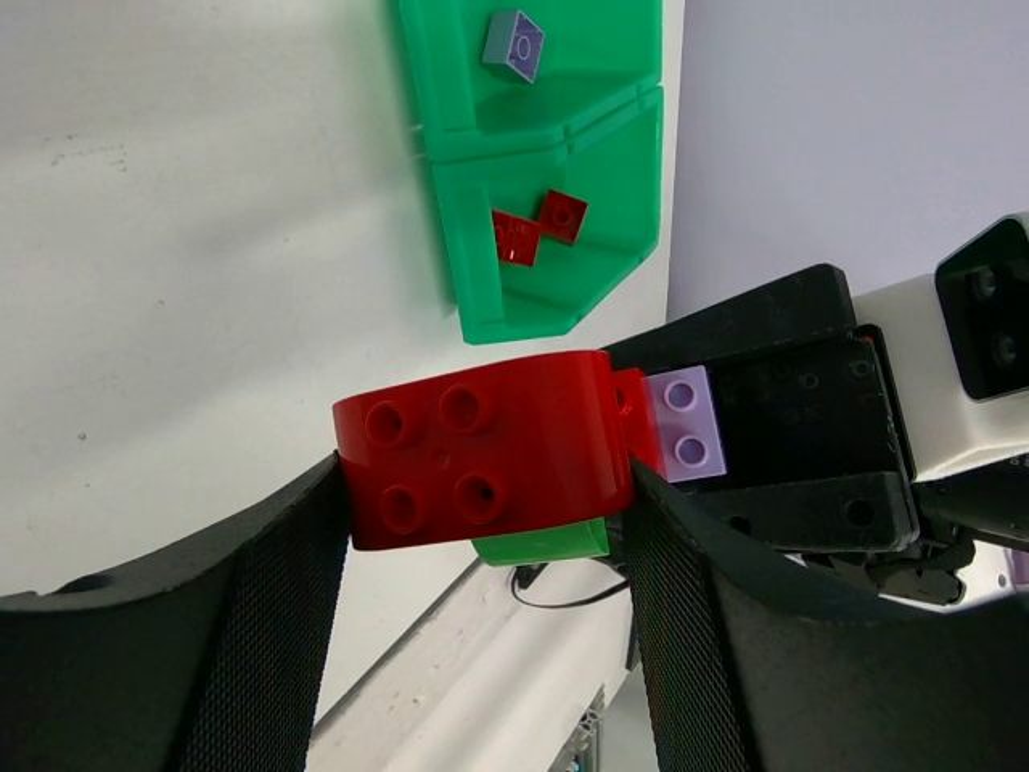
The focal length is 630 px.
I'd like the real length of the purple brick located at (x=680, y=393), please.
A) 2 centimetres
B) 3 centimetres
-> B
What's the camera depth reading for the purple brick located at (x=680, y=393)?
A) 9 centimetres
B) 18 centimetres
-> B
